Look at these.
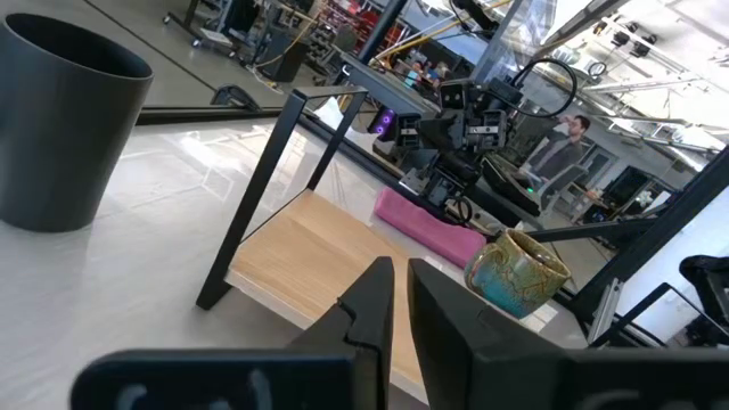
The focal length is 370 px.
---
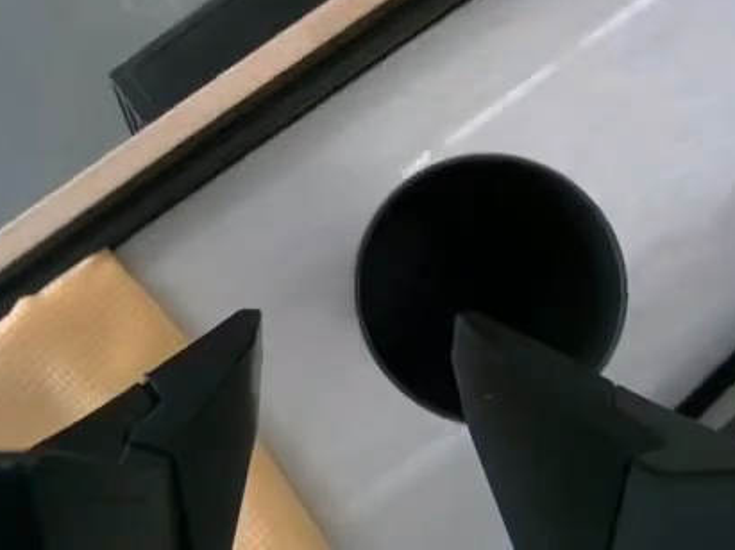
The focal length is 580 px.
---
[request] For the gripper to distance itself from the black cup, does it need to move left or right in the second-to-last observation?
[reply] Right.
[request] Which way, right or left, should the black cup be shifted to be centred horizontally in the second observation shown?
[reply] Left.
